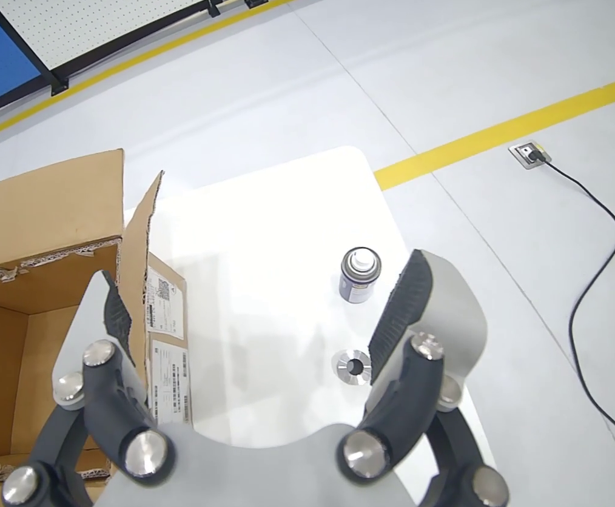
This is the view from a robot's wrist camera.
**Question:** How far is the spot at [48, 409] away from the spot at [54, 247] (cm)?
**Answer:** 26.3 centimetres

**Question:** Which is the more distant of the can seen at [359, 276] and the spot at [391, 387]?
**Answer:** the can seen at [359, 276]

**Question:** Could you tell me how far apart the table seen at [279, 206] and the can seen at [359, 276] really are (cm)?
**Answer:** 20.6 centimetres

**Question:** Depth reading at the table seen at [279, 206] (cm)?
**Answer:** 48.2 centimetres

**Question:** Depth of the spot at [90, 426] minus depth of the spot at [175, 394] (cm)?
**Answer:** -28.2 centimetres

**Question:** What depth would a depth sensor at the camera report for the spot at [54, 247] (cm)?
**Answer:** 29.4 centimetres

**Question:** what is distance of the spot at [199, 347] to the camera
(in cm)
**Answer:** 40.3 centimetres

